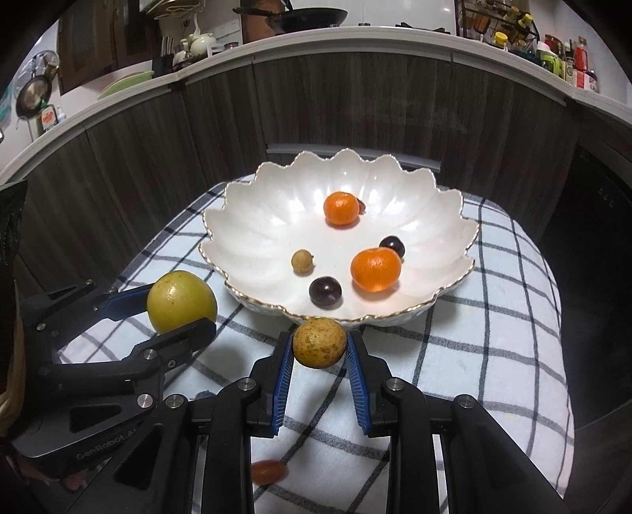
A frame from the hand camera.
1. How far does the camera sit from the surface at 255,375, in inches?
3.4 in
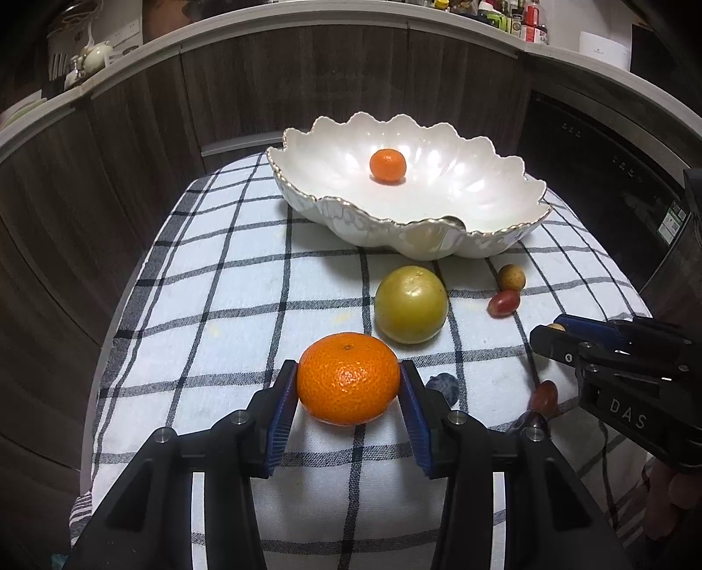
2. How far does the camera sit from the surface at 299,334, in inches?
7.0 in
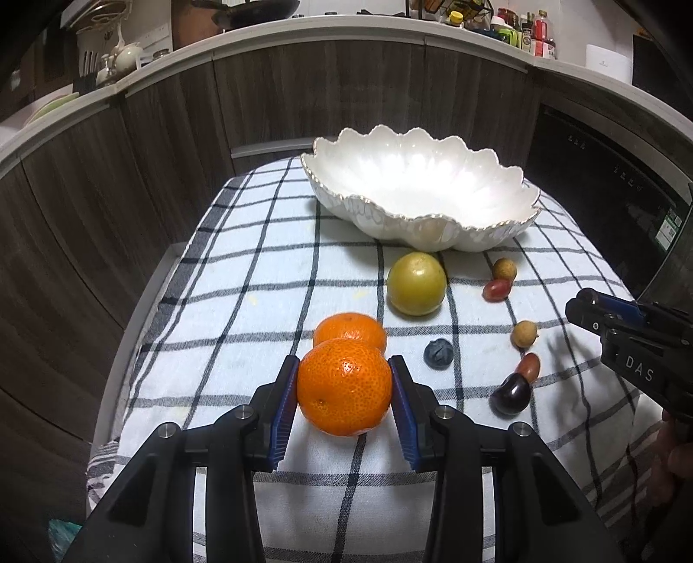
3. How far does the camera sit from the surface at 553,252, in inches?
10.2 in
